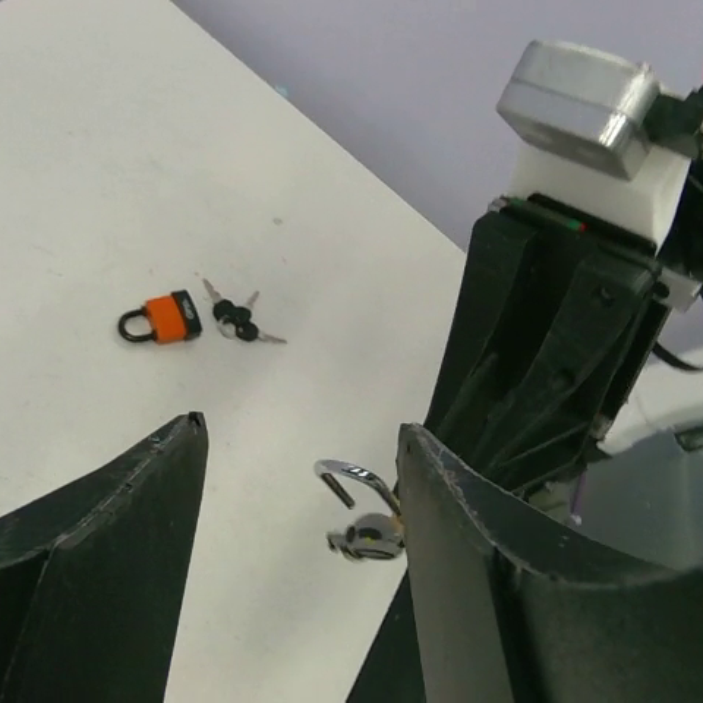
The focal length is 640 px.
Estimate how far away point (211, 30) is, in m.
0.849
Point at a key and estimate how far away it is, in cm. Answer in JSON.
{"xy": [248, 333], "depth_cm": 63.5}
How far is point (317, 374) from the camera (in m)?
0.656
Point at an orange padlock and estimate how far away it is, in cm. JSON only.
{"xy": [170, 314], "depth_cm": 58.6}
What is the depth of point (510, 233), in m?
0.226
